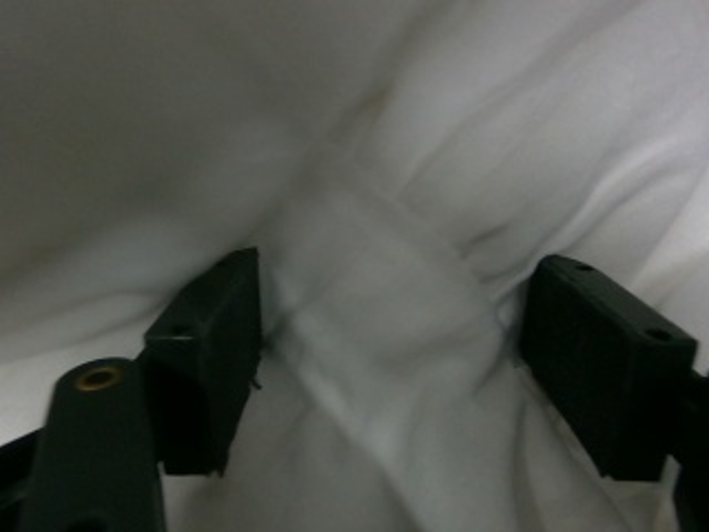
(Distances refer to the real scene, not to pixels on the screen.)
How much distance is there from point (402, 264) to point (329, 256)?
0.015 metres

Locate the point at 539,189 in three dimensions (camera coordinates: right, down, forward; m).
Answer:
(0.038, -0.016, 0.100)

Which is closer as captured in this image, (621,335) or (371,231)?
(621,335)

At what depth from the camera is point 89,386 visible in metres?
0.064

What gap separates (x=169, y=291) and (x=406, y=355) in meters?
0.053

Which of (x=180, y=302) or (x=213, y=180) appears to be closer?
(x=180, y=302)

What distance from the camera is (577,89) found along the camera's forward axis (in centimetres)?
10.6

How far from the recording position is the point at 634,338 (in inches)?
2.65

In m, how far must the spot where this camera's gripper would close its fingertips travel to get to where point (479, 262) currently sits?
0.024

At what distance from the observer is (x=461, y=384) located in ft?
0.304

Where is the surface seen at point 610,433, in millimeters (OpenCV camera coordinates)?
(37, 24, 70)

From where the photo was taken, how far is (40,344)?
102mm

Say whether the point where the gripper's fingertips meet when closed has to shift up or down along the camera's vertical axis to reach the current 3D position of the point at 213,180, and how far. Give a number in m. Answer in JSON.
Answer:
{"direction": "up", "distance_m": 0.025}

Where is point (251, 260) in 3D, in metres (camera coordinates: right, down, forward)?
(-0.020, -0.001, 0.093)

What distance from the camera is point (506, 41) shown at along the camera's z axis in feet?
0.361

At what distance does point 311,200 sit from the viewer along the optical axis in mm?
105

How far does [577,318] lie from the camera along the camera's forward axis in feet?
0.262

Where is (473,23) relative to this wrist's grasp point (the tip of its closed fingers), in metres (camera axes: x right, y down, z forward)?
(0.021, -0.063, 0.000)

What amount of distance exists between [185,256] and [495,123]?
0.073 metres

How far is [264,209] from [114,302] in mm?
39

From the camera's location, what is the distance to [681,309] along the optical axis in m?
0.102

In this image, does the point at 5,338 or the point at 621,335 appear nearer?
the point at 621,335

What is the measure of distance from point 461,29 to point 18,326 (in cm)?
11.8

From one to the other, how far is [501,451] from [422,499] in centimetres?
1.8

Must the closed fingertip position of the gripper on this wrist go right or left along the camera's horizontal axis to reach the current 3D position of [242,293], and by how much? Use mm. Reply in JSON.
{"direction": "left", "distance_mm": 26}
